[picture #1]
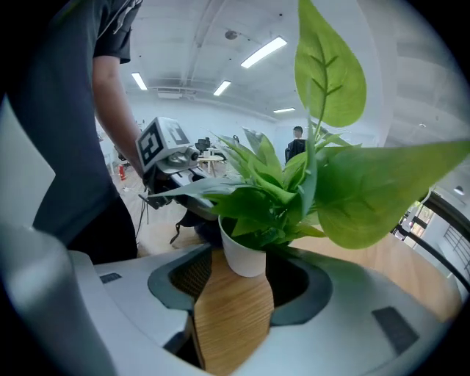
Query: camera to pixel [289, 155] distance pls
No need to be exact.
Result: 1.7 metres
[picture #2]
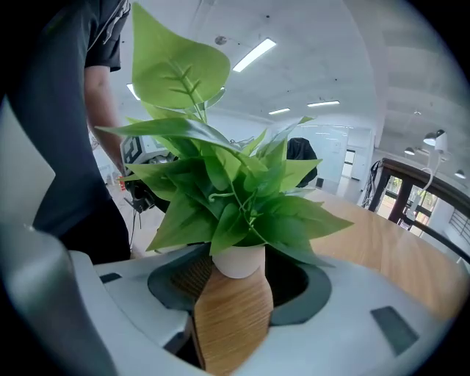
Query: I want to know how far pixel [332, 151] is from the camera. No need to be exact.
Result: 3.5 metres
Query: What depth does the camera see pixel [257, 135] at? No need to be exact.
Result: 5.3 metres
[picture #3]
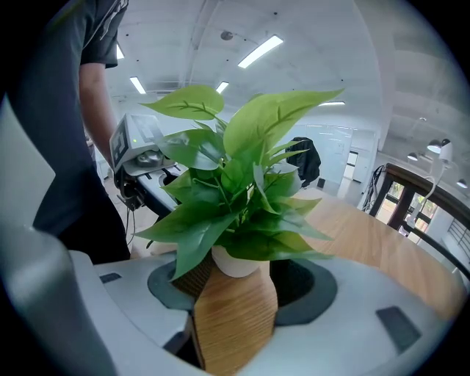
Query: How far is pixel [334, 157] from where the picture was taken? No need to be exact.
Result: 3.5 metres
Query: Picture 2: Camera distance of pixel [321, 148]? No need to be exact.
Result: 3.8 metres
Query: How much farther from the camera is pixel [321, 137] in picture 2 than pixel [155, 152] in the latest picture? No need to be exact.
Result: 3.5 metres
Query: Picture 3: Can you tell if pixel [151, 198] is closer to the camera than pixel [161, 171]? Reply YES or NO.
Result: YES
